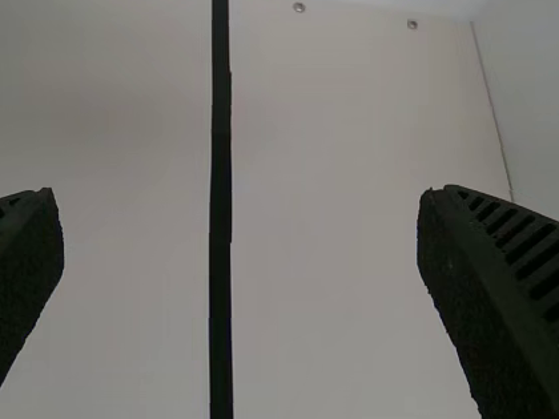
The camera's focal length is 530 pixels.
* **the point at [77, 297] z distance from camera:** 41 cm.
* **the point at [301, 276] z distance from camera:** 46 cm.
* **the point at [375, 136] z distance from camera:** 54 cm.
* **the point at [125, 391] z distance from camera:** 39 cm.
* **the point at [217, 367] z distance from camera:** 42 cm.
* **the point at [101, 265] z distance from camera:** 42 cm.
